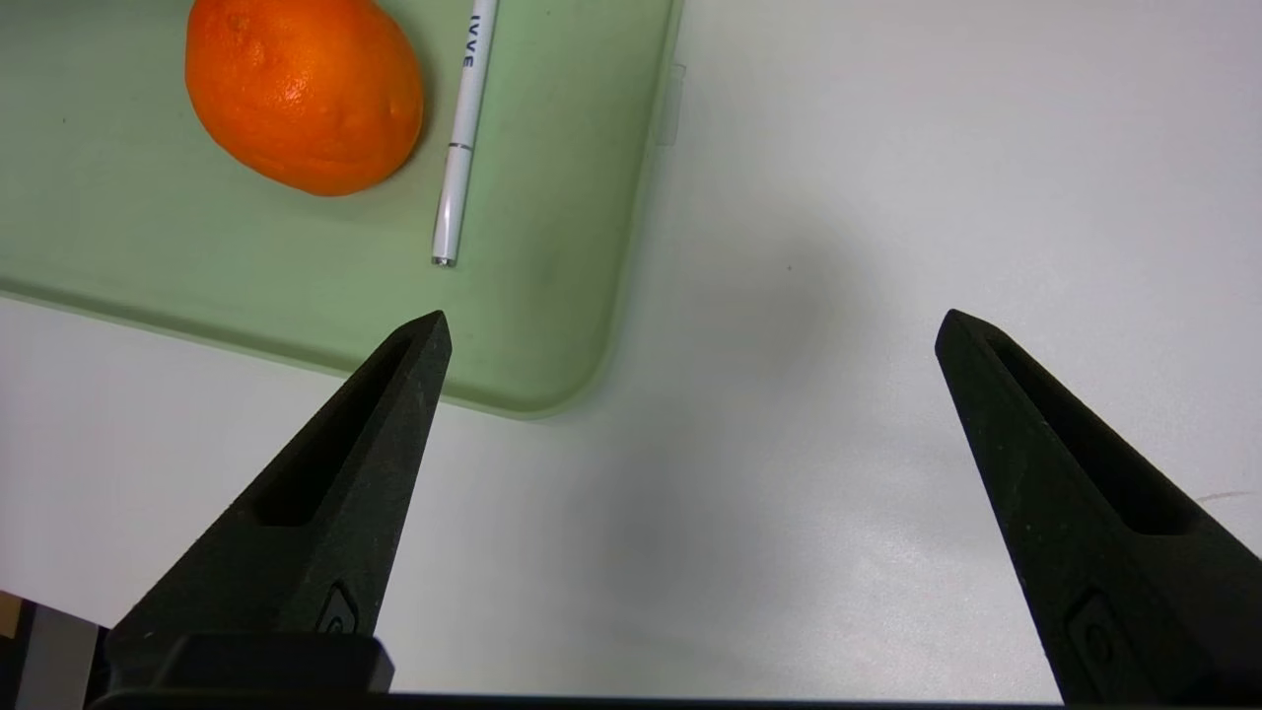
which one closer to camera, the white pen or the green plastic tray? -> The nearer one is the white pen.
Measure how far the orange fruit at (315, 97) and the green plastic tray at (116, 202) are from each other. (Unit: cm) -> I'd say 17.0 cm.
